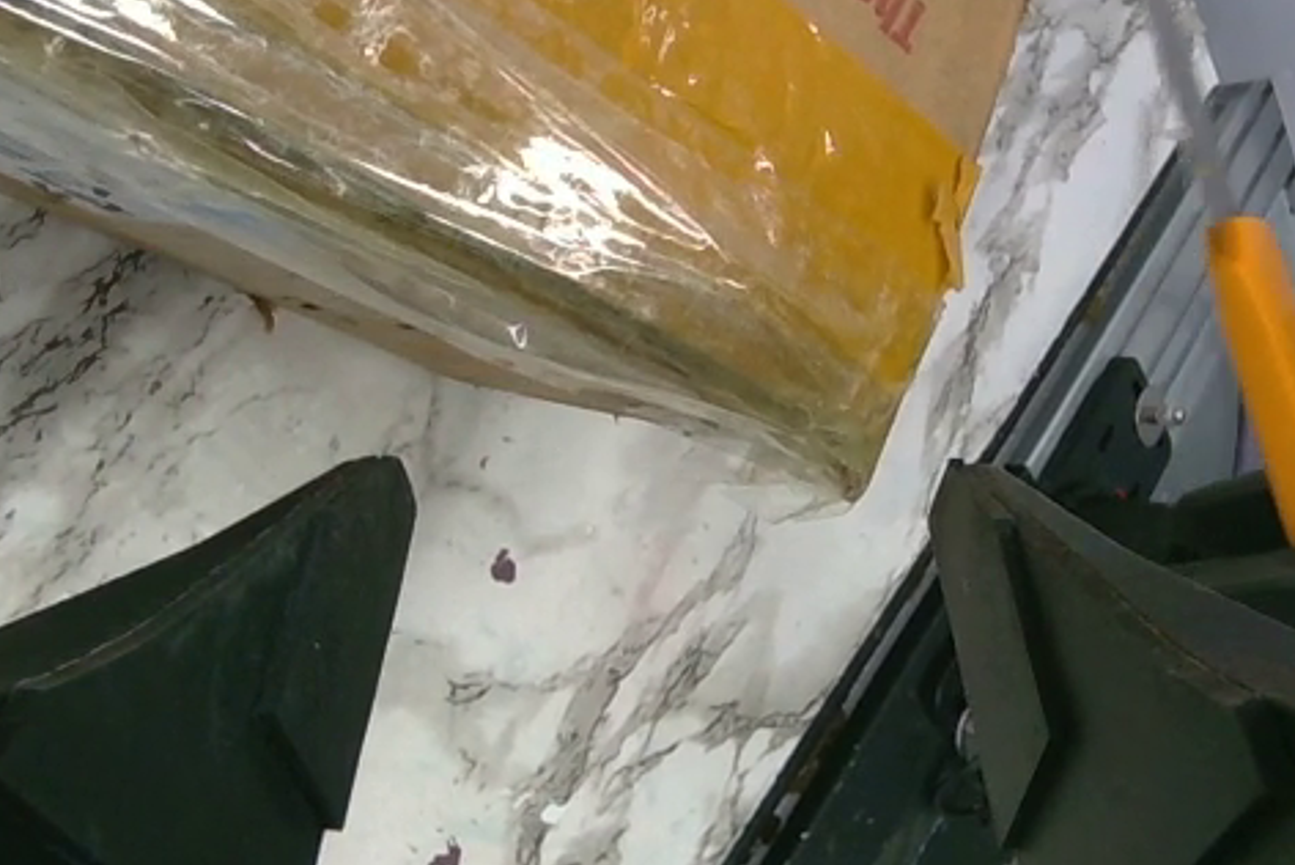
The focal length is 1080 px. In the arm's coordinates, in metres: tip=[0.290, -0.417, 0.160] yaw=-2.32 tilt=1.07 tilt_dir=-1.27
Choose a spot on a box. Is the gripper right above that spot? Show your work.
Box: at (550, 28)
Spot straight below the gripper: (291, 428)
Offset right in the picture ≈ -0.023 m (measured parallel to the ground, though from here the point appears right of the landing spot)
Offset up in the picture ≈ 0.058 m
Picture right, in the arm's axes = (cos(yaw), sin(yaw)) = (cos(-2.32), sin(-2.32)) = (-0.681, -0.732)
Picture up, in the arm's axes = (-sin(yaw), cos(yaw)) = (0.732, -0.681)
Move = offset right × picture right + offset up × picture up = -0.023 × (-0.681, -0.732) + 0.058 × (0.732, -0.681) = (0.058, -0.023) m
New position = tip + move = (0.290, -0.417) + (0.058, -0.023) = (0.348, -0.440) m
Distance to move = √(0.058² + (-0.023)²) = 0.062 m
Lined up (within 0.02 m)? 0.062 ≥ 0.02, so no
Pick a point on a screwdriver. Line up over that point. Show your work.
Screwdriver: at (1274, 352)
Spot straight below the gripper: (291, 428)
Offset right in the picture ≈ 0.142 m
Offset up in the picture ≈ 0.017 m
Picture right, in the arm's axes = (cos(yaw), sin(yaw)) = (cos(-2.32), sin(-2.32)) = (-0.681, -0.732)
Picture up, in the arm's axes = (-sin(yaw), cos(yaw)) = (0.732, -0.681)
Move = offset right × picture right + offset up × picture up = 0.142 × (-0.681, -0.732) + 0.017 × (0.732, -0.681) = (-0.084, -0.116) m
New position = tip + move = (0.290, -0.417) + (-0.084, -0.116) = (0.206, -0.533) m
Distance to move = √((-0.084)² + (-0.116)²) = 0.143 m
Lined up already (within 0.02 m)? 0.143 ≥ 0.02, so no
